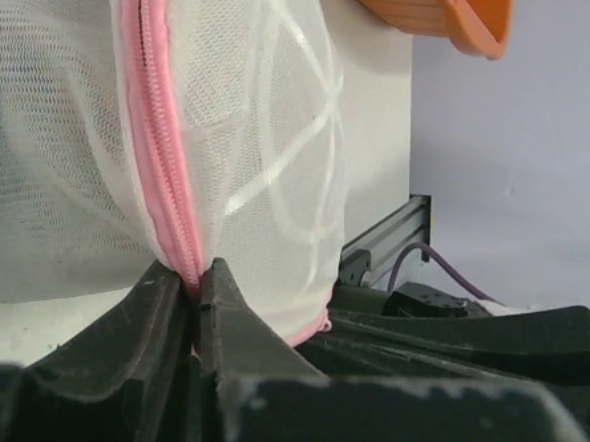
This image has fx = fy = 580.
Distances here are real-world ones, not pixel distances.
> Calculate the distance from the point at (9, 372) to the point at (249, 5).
13.1 cm
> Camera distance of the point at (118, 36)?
11.8 cm
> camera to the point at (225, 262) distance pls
13.7 cm
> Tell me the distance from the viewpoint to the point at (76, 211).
15.4 cm
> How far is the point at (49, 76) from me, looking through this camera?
14.1 cm
